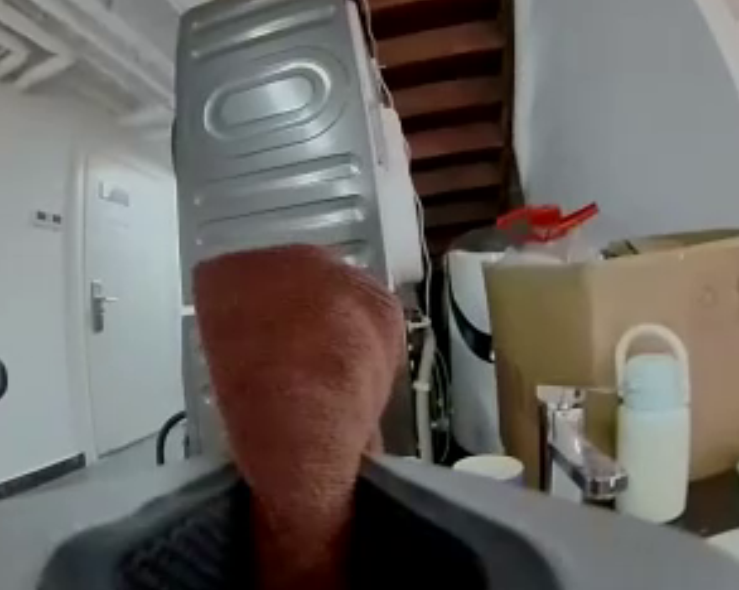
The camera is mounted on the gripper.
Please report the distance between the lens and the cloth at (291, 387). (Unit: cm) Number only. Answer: 8.7
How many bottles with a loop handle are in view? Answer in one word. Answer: One
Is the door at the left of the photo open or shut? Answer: It is shut
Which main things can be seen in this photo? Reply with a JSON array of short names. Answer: ["reddish-brown cloth", "grey metal appliance panel", "white door", "wooden stairs", "cardboard box", "bottle with a loop handle", "chrome faucet", "white bin-like container", "gripper"]
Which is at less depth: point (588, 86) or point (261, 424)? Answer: point (261, 424)
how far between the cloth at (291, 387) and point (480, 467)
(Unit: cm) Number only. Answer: 38.7
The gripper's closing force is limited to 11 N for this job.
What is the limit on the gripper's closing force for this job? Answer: The gripper's closing force is limited to 11 N.
